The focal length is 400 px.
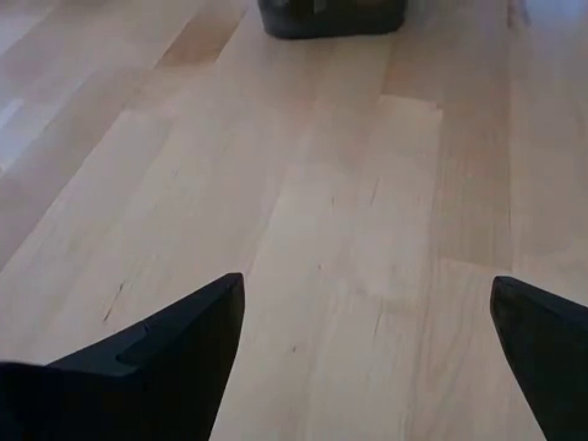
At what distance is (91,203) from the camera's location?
26.1 cm

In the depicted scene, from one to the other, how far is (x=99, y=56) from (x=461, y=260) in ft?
1.097

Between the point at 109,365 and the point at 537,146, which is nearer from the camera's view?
the point at 109,365

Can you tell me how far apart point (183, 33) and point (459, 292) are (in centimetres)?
31.9

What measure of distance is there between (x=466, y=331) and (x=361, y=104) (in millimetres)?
177

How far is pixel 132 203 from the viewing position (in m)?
0.258

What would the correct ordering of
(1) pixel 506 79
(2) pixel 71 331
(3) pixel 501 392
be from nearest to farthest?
(3) pixel 501 392 < (2) pixel 71 331 < (1) pixel 506 79

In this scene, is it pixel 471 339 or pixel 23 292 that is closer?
pixel 471 339

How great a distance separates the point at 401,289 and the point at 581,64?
0.256 m

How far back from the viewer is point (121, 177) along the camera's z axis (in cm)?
27.1

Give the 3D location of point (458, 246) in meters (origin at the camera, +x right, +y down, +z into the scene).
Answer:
(0.095, 0.015, 0.222)

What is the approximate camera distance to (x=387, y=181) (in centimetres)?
25.2

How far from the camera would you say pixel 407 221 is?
0.235 m

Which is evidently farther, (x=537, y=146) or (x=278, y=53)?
(x=278, y=53)

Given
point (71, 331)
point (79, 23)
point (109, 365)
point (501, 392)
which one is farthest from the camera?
point (79, 23)

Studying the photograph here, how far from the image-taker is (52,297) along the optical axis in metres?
0.226

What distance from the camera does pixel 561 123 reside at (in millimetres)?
269

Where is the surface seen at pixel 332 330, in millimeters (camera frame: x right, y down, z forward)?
(20, 57, 203)

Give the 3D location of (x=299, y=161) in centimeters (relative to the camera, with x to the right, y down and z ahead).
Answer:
(0.4, -4.0, 26.8)

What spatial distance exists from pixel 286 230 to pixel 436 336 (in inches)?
4.02

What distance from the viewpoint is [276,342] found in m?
0.202

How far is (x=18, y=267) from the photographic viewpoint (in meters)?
0.239

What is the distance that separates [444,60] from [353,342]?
24.5 cm
